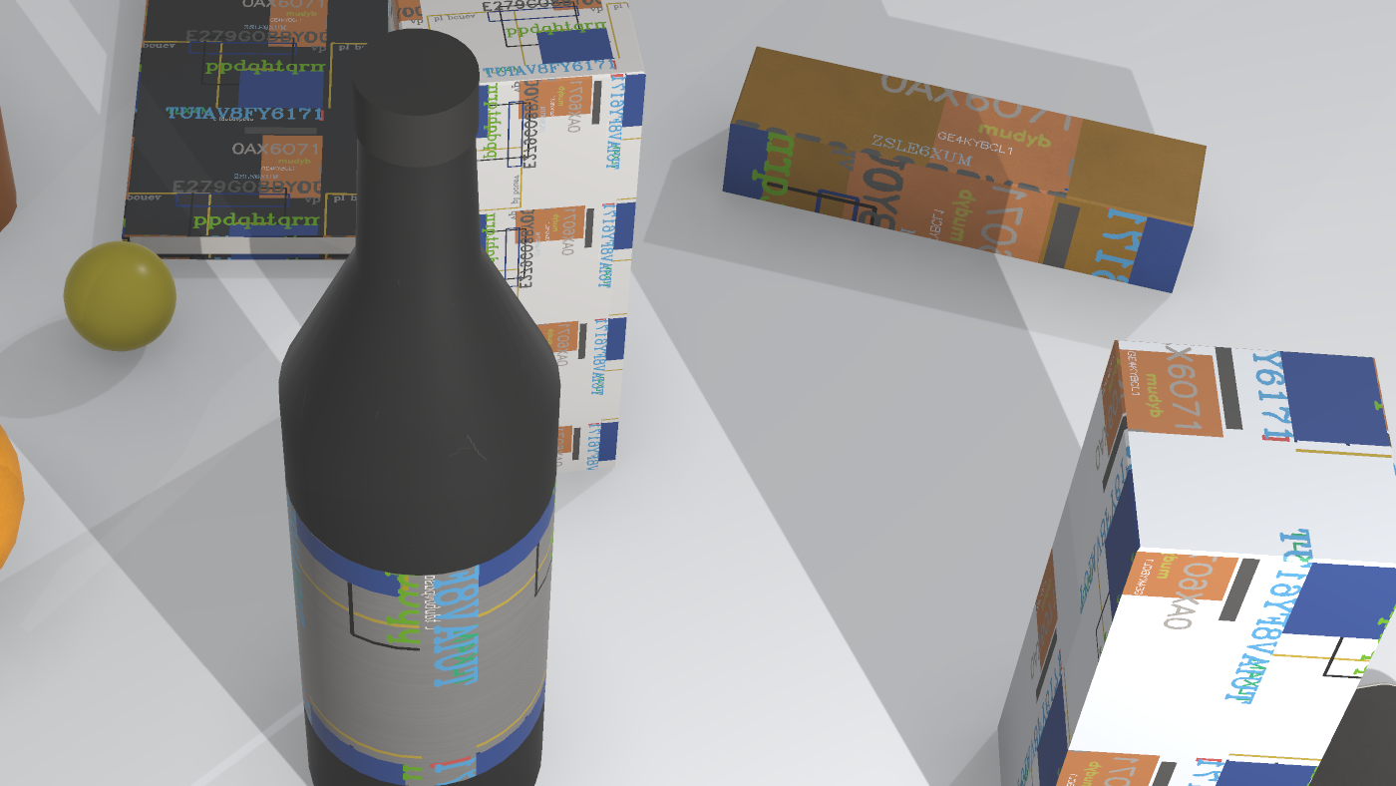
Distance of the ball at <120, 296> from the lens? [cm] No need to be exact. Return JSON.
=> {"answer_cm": 91}
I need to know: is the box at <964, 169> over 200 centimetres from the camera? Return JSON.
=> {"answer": false}
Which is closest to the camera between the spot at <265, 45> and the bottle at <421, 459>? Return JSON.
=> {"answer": "bottle at <421, 459>"}
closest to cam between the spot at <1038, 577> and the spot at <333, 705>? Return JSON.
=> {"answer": "spot at <333, 705>"}
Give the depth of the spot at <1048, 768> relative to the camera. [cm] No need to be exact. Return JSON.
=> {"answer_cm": 76}
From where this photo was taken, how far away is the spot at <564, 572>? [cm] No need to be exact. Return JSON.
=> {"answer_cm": 89}
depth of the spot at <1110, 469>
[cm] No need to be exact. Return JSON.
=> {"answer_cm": 70}
